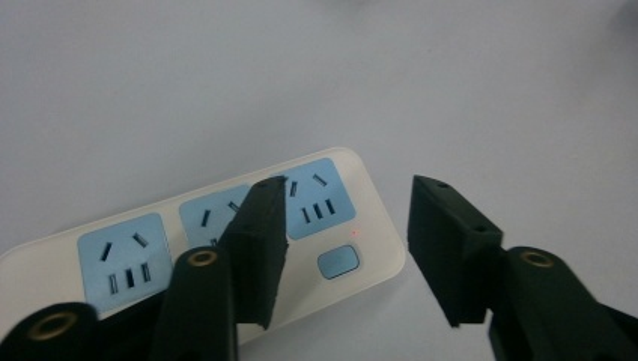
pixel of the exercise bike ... Exercise bike not found
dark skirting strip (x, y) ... Not in frame
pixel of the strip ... 324,202
